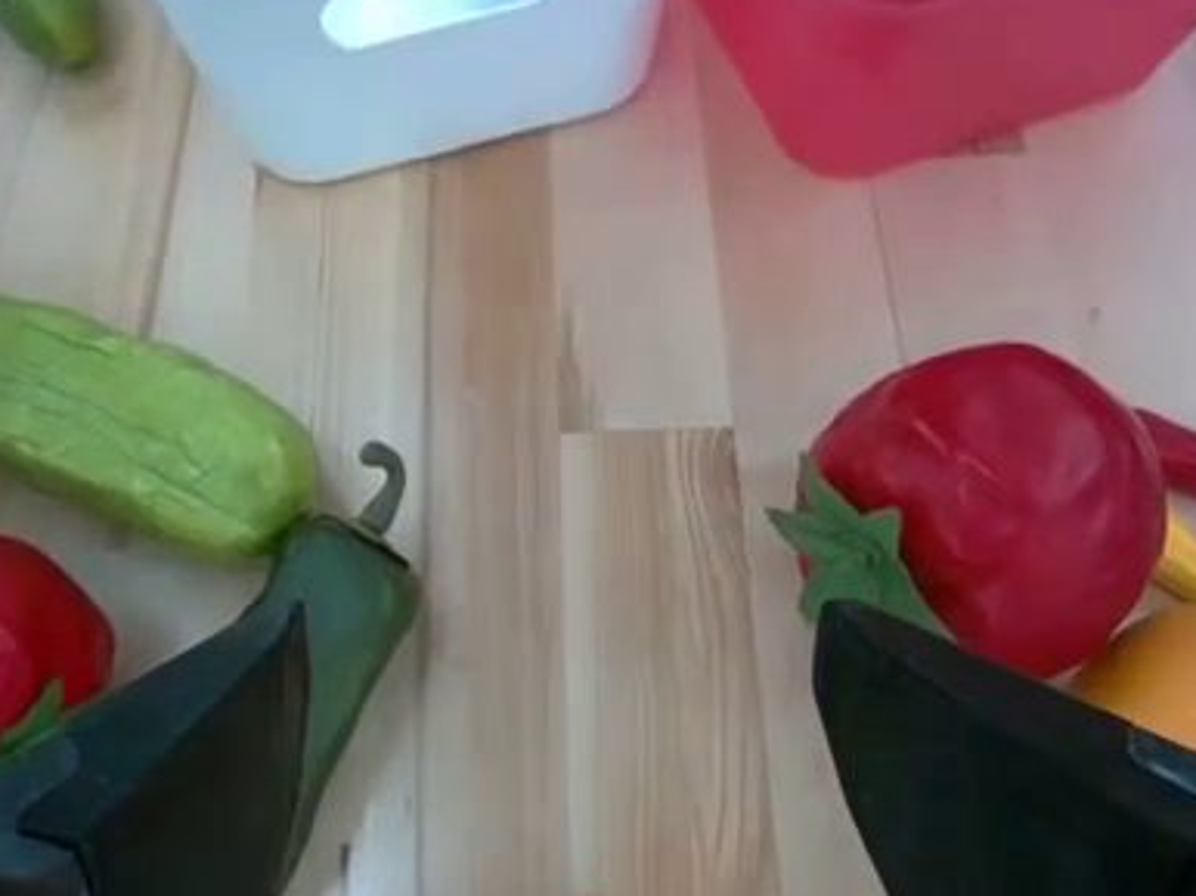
- Tell me whether the dark green pepper @ (333, 624) is left or right of the cucumber @ (91, 423) in the image.
- Right
- To head to the dark green pepper @ (333, 624), should the cucumber @ (91, 423) move down or up in the image?
- Down
- Which way sideways should the red tomato @ (1005, 500) move so that it sits halfway across the photo horizontally?
- Left
- Would the red tomato @ (1005, 500) be too wide for fingers opened to 3 cm? Return a boolean.
- True
